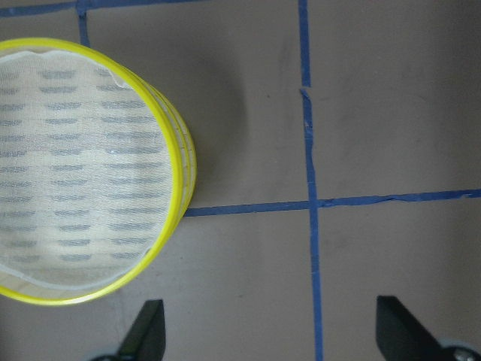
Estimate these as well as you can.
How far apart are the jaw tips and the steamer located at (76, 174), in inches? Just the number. 9.4
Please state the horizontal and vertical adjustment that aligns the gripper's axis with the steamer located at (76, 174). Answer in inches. left by 6.5, then up by 1.8
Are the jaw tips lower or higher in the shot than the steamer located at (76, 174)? lower
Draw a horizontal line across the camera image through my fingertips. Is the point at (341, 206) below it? no
